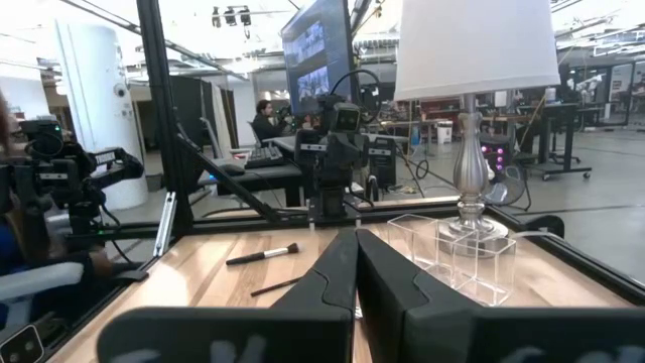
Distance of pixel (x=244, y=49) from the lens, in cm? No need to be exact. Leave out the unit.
482
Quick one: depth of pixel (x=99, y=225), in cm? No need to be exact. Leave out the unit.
78
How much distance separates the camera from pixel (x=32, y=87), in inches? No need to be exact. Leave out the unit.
161
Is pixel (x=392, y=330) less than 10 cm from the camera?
Yep.
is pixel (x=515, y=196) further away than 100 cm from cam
Yep.
